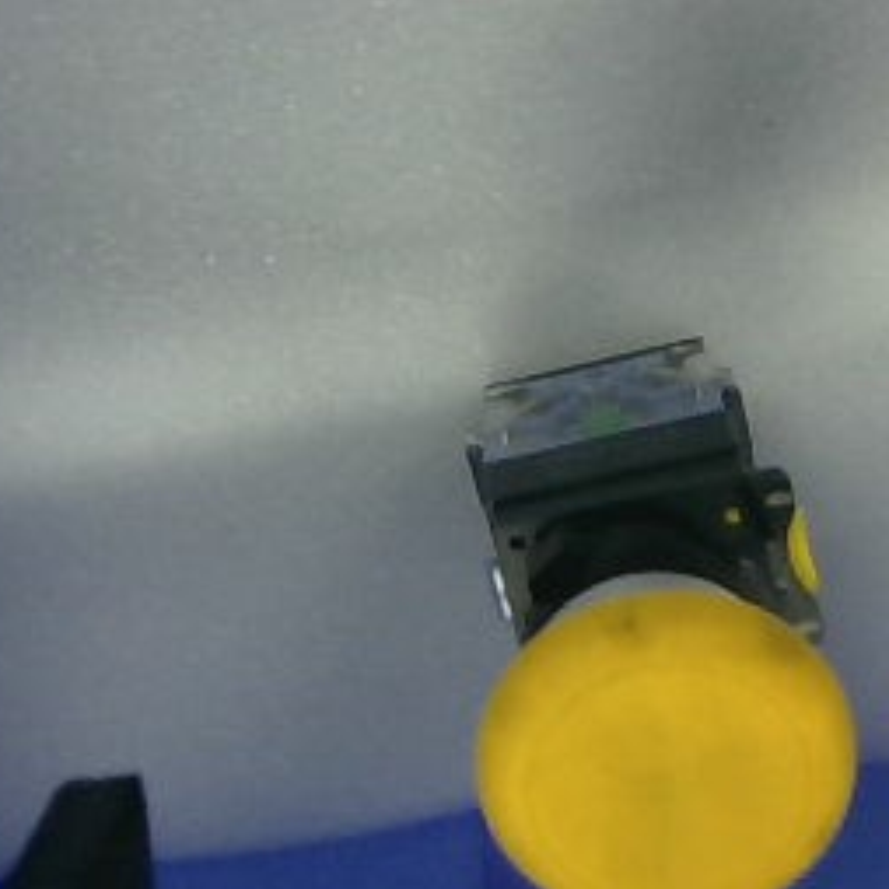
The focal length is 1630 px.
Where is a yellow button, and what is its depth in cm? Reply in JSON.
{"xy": [666, 743], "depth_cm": 17.7}
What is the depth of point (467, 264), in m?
0.245
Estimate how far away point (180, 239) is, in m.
0.245
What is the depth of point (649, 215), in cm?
24.2
